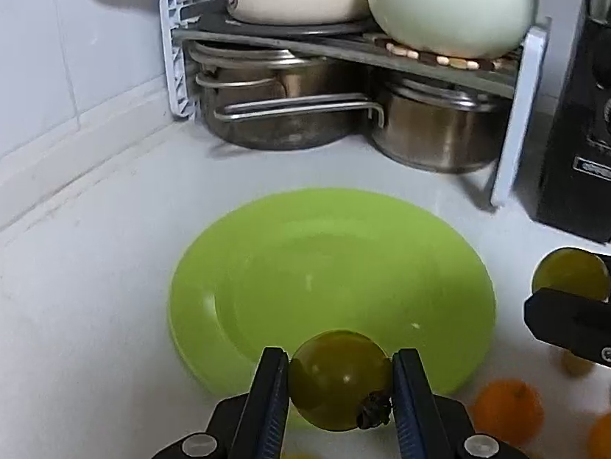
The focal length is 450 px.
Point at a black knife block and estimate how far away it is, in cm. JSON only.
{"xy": [602, 130], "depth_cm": 32.9}
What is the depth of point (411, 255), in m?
0.34
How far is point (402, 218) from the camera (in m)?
0.37
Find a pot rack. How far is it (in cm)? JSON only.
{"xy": [346, 48], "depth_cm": 37.3}
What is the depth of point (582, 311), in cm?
12.6
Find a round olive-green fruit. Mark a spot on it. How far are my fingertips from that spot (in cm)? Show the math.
Where the fingertips would meet: pixel (339, 364), depth: about 13.1 cm
Round olive-green fruit: pixel (336, 383), depth: about 10.8 cm
Ahead = object depth - fingertip depth = 10.8 - 13.1 = -2.3 cm
Right of the fingertips: about -0.1 cm
Down from the fingertips: about -0.1 cm
Total distance = sqrt(ahead^2 + right^2 + down^2) = sqrt((-2.3)^2 + (-0.1)^2 + (-0.1)^2) = 2.3 cm
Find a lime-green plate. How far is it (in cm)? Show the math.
Location: (264, 275)
Opposite edges: (167, 293), (493, 289)
Size in the image = sqrt((493 - 167)^2 + (293 - 289)^2) = 326 px
True size: about 22.3 cm
Distance = focal length * true size / size in the image = 450 * 22.3 / 326 = 30.8 cm
